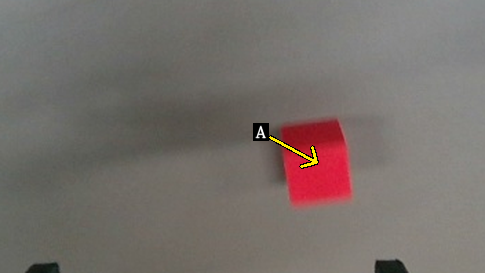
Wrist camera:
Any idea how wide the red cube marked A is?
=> 1.5 inches
